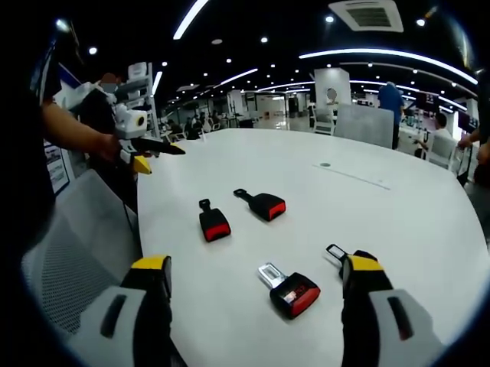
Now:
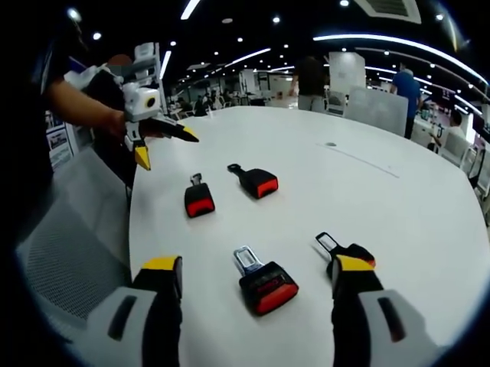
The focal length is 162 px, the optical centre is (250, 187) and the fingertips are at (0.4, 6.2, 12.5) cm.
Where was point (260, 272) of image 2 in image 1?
[287, 282]
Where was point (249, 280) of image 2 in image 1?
[277, 290]
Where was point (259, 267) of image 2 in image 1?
[284, 278]
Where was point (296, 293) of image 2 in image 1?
[319, 295]
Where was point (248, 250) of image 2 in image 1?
[271, 265]
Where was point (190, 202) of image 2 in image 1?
[207, 227]
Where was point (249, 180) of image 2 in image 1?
[259, 204]
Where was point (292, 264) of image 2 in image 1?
[309, 273]
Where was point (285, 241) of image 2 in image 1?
[300, 256]
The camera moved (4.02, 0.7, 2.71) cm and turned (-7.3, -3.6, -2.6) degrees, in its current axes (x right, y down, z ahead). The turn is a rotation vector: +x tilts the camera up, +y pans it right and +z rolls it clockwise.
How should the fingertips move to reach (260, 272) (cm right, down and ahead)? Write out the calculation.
Match in image 1: (287, 282)
Lens distortion: too large to triangulate
Depth by eye ≈ 14.7 cm
Right of the camera ≈ 1.0 cm
Down from the camera ≈ 8.6 cm
From the fingertips = (right, down, depth) - fingertips = (1.0, 8.6, 14.7) - (0.4, 6.2, 12.5) = (0.6, 2.4, 2.2) cm
If I closed now, would that point be between the fingertips? no
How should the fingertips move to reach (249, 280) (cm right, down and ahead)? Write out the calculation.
Match in image 1: (277, 290)
Lens distortion: too large to triangulate
Depth by eye ≈ 14.1 cm
Right of the camera ≈ -0.1 cm
Down from the camera ≈ 9.3 cm
From the fingertips = (right, down, depth) - fingertips = (-0.1, 9.3, 14.1) - (0.4, 6.2, 12.5) = (-0.5, 3.1, 1.6) cm
If I closed now, would that point be between the fingertips? no
